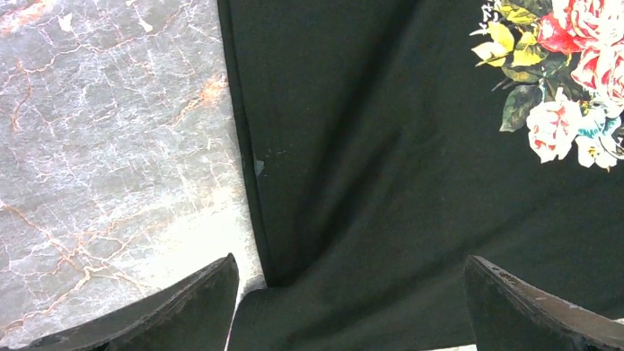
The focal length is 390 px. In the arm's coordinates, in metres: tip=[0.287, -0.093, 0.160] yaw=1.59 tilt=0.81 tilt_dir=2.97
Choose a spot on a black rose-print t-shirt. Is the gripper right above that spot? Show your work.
Black rose-print t-shirt: pixel (498, 130)
Where the gripper would land: (313, 225)
Gap right in the picture: about 0.152 m
Gap up in the picture: about 0.074 m
Picture right, in the arm's axes = (cos(yaw), sin(yaw)) = (cos(1.59), sin(1.59)) = (-0.019, 1.000)
Picture up, in the arm's axes = (-sin(yaw), cos(yaw)) = (-1.000, -0.019)
Move = gap right * picture right + gap up * picture up = 0.152 * (-0.019, 1.000) + 0.074 * (-1.000, -0.019) = (-0.077, 0.151) m
Target = tip + move = (0.287, -0.093) + (-0.077, 0.151) = (0.210, 0.058) m
Length of the move = sqrt((-0.077)^2 + 0.151^2) = 0.169 m
Lined up (within 0.02 m)? 0.169 >= 0.02, so no
